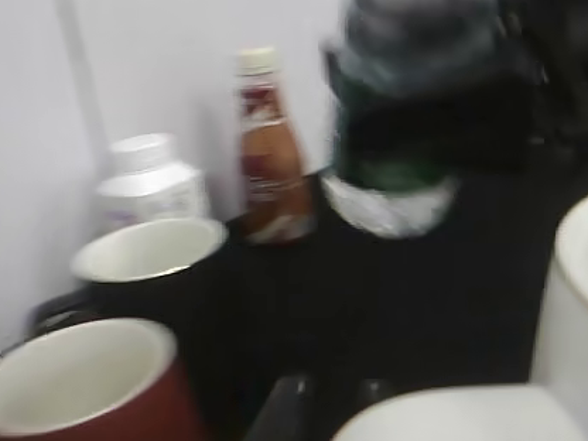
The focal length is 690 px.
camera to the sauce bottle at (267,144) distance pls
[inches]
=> 23 inches
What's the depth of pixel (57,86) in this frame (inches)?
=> 21 inches
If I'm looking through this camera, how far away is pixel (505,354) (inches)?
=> 16 inches
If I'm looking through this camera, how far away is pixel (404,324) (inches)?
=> 18 inches
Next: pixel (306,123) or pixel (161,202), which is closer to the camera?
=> Pixel (161,202)
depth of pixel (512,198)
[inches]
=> 24 inches
